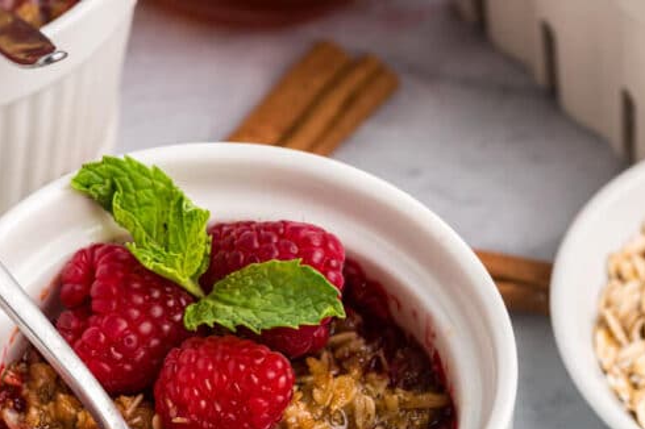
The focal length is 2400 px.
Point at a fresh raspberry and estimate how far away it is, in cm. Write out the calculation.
Position in the image: (120, 316)
Opposite edges: (86, 248), (152, 383)
Size in the image = sqrt((152 - 86)^2 + (383 - 248)^2) = 150 px
Real size: about 2.5 cm
Depth = focal length * real size / size in the image = 2400 * 2.5 / 150 = 40.0 cm
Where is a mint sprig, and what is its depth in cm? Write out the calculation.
Position in the image: (192, 246)
Opposite edges: (82, 170), (316, 323)
Size in the image = sqrt((316 - 82)^2 + (323 - 170)^2) = 280 px
Real size: about 4.6 cm
Depth = focal length * real size / size in the image = 2400 * 4.6 / 280 = 39.4 cm
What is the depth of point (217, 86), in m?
0.546
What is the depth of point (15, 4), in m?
0.465
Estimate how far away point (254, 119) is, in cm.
52.5
